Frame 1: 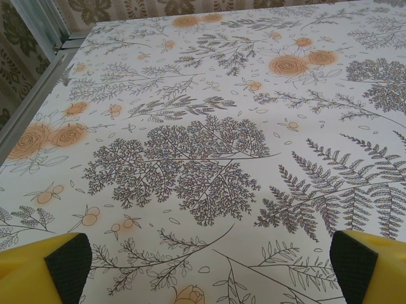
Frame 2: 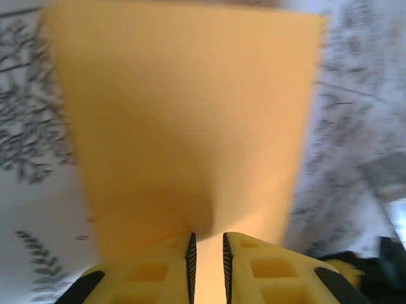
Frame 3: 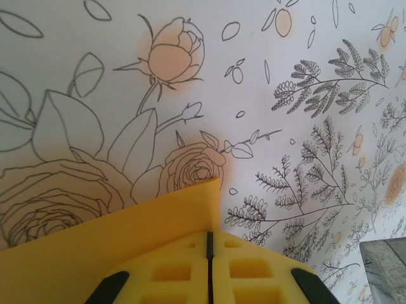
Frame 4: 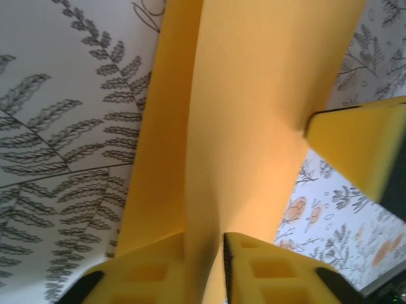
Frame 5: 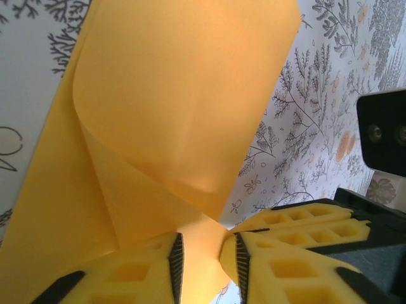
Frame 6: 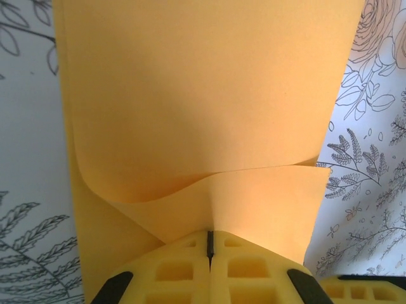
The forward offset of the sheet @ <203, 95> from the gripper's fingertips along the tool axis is 0.6 cm.
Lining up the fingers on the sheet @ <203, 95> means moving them 0.2 cm left and 5.5 cm up.
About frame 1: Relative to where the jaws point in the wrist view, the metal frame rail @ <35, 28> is 7.9 cm up.
